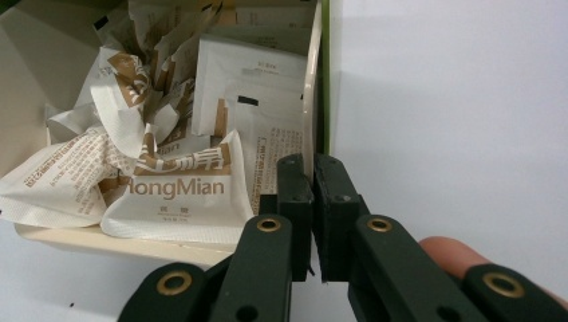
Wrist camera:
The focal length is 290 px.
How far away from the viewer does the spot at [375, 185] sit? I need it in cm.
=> 18.3 cm.
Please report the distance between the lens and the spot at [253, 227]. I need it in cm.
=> It's roughly 6.9 cm from the lens.
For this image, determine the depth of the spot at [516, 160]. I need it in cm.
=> Close to 17.9 cm.
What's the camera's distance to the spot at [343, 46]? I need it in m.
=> Its depth is about 0.273 m.
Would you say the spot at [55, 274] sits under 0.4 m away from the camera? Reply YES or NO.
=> YES.
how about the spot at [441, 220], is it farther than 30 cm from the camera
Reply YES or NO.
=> NO.
